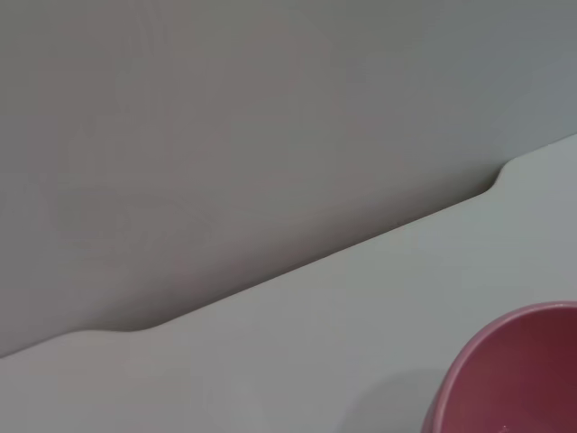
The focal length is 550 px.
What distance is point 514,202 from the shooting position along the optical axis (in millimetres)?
479

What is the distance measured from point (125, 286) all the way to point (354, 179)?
0.190 meters

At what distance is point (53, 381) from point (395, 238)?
27.2 centimetres

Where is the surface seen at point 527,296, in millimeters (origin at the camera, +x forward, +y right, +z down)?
(404, 179, 56)

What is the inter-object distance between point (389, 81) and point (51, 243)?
245 mm

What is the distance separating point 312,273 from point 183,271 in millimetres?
98

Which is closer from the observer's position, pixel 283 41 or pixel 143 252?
pixel 283 41

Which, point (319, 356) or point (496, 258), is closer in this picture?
point (319, 356)

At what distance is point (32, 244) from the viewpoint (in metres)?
0.327

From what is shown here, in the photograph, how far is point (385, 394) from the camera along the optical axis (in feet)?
1.140

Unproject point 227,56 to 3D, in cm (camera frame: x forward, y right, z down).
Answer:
(31.1, -3.1, -9.2)

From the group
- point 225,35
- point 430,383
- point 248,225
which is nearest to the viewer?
point 225,35

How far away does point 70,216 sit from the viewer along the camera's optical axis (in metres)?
0.328

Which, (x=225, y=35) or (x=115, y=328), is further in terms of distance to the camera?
(x=115, y=328)

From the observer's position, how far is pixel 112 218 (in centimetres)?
34.3

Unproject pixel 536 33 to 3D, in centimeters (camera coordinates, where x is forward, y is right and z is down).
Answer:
(42.3, 19.4, -14.1)

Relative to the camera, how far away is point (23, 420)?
0.338 meters

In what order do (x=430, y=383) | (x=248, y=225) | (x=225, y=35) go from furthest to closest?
(x=248, y=225) → (x=430, y=383) → (x=225, y=35)

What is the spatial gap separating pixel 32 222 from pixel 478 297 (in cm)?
30.4

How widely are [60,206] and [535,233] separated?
1.178 feet

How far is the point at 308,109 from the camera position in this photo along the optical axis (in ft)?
1.195

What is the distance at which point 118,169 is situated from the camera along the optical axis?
12.72 inches

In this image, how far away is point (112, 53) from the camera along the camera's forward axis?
279 millimetres
